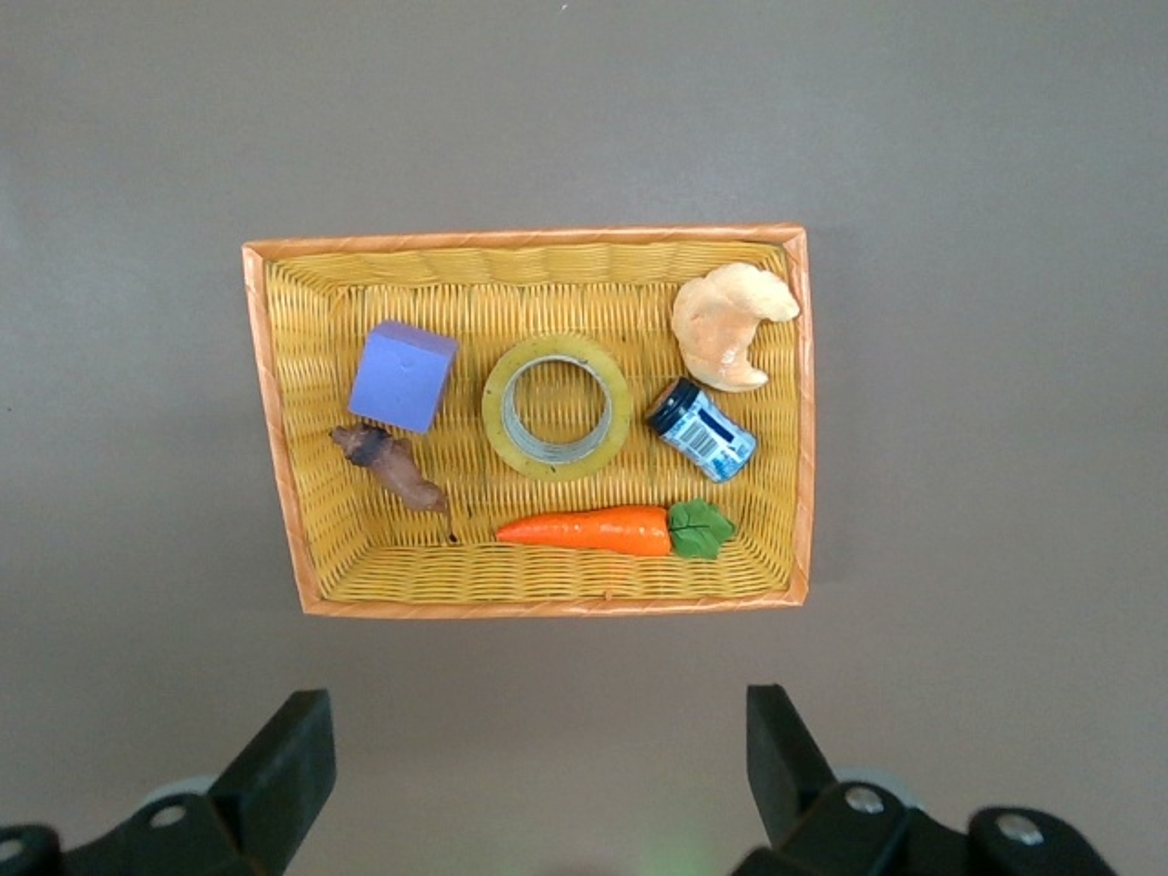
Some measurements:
If a gripper can open just wide enough to grasp the brown basket at (488, 291), can it open wide enough to grasp the tape? Answer in JSON.
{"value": "yes"}

In photo terms, if a rope tied to the purple cube at (404, 369) is pulled leftwards, does the purple cube at (404, 369) move toward the centre or away from the centre? Answer in JSON.
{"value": "away from the centre"}

If a short strip of tape had to go all the way around its width, which is it less likely to reach around, the brown basket at (488, 291) or the tape? Answer in JSON.
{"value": "the brown basket"}

